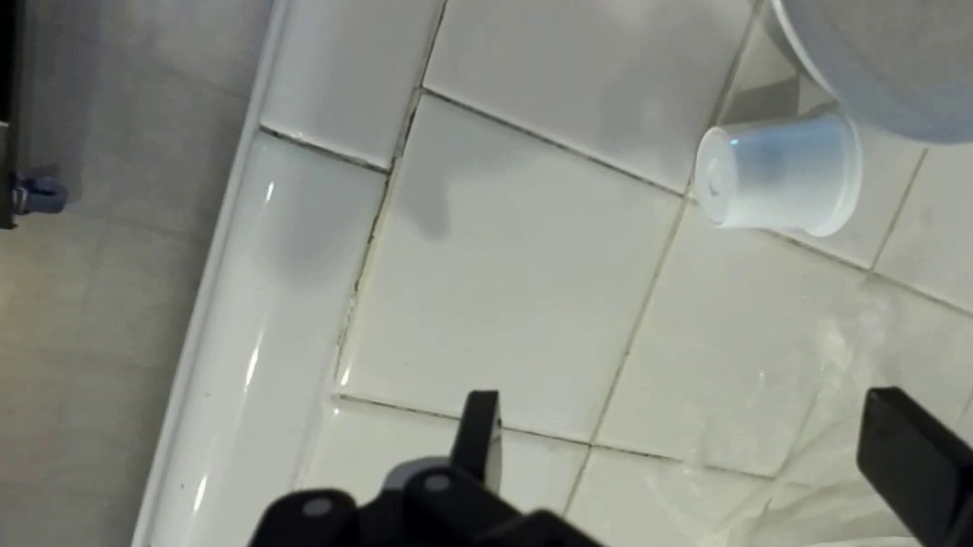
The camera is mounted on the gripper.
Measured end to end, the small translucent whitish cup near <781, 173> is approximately 2.3 inches.
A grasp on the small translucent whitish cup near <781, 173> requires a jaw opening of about 1.6 inches.
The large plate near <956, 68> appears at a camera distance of 10.5 inches.
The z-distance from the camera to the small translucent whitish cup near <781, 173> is 9.3 inches.
